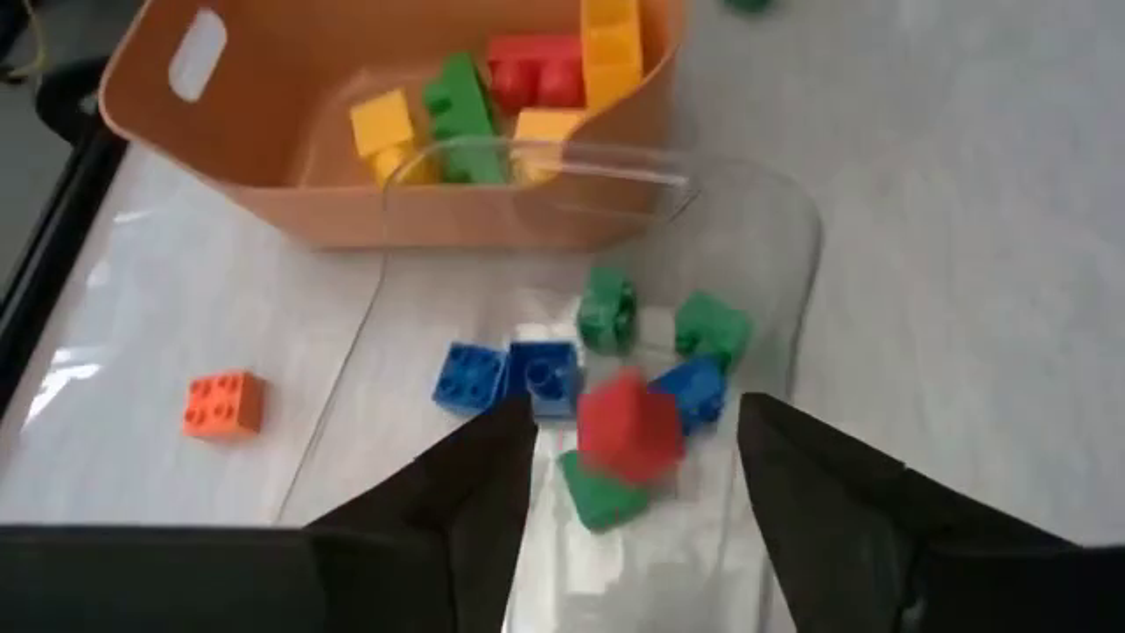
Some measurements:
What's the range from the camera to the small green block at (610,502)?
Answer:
Depth: 247 mm.
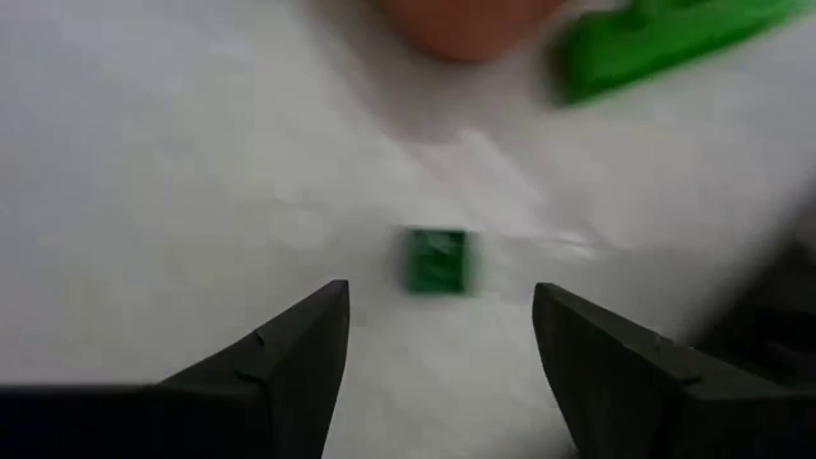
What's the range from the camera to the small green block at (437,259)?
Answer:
Depth: 210 mm.
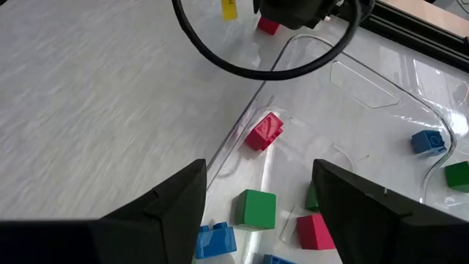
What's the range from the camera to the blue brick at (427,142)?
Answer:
Depth: 315 mm.
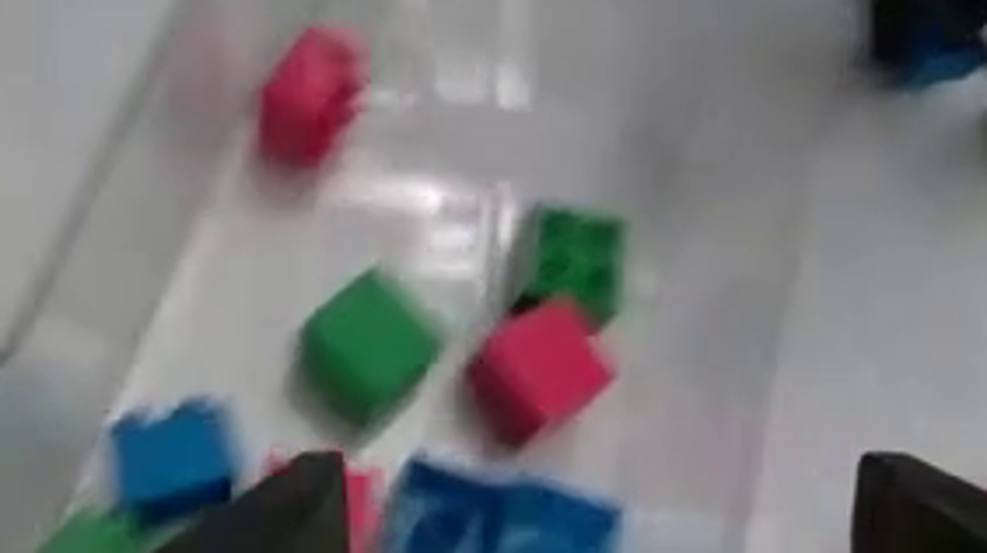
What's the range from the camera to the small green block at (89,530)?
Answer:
Depth: 276 mm.
